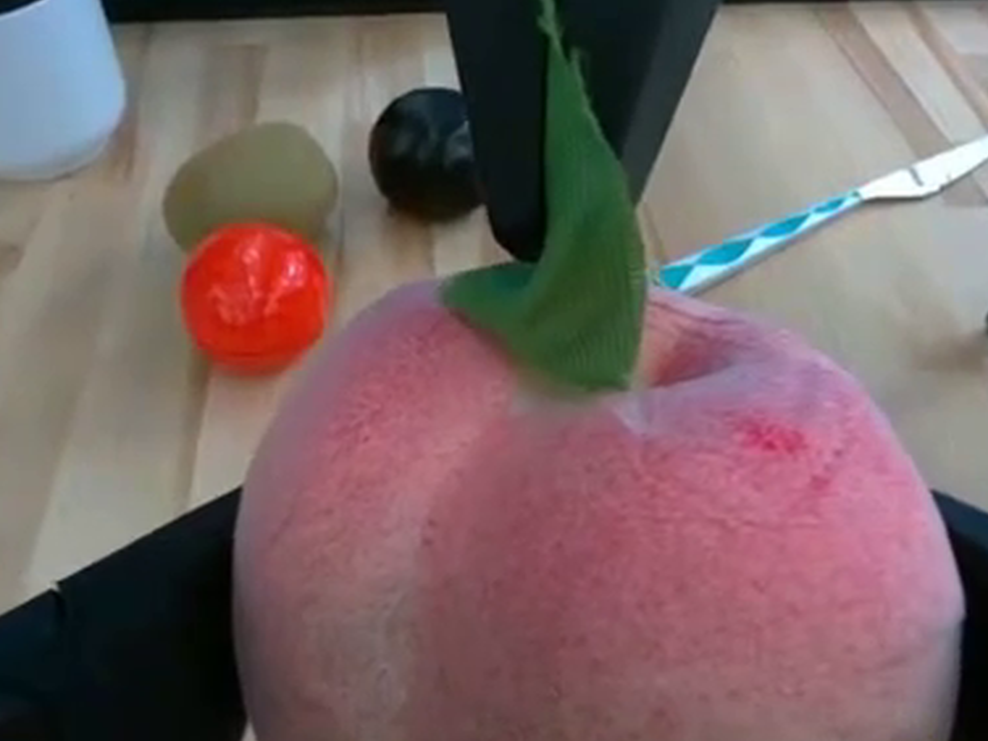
The camera depth at the pink peach is 6.7 cm.
